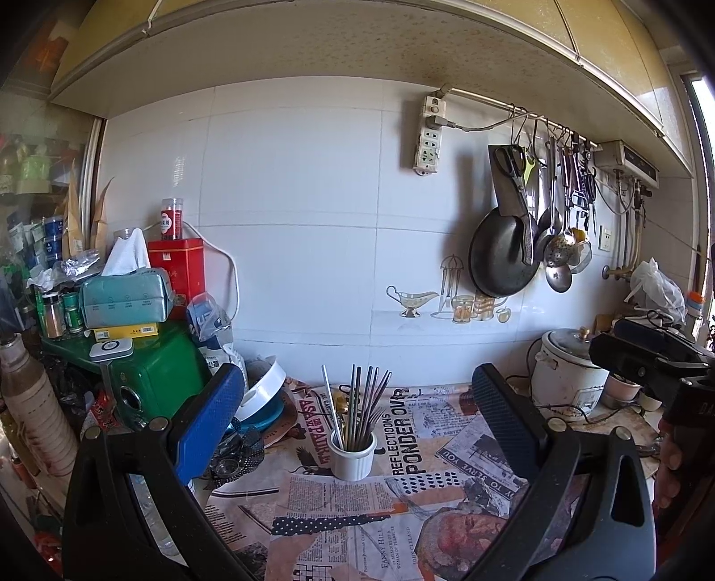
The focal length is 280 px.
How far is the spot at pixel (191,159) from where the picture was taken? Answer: 54.3 centimetres
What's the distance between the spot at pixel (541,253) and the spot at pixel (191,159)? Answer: 91.4 centimetres
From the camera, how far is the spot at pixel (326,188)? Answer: 58.9 centimetres
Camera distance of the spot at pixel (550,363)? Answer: 57.5 centimetres
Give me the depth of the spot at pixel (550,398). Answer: 56.7 centimetres
